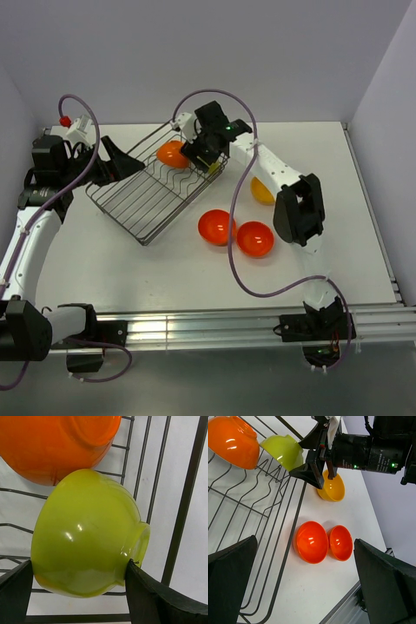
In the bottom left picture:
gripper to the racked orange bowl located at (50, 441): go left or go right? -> Left for the racked orange bowl located at (50, 441).
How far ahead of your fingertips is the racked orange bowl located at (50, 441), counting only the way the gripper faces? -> 51 mm from the fingertips.
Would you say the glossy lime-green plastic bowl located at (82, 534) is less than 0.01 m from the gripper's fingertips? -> no
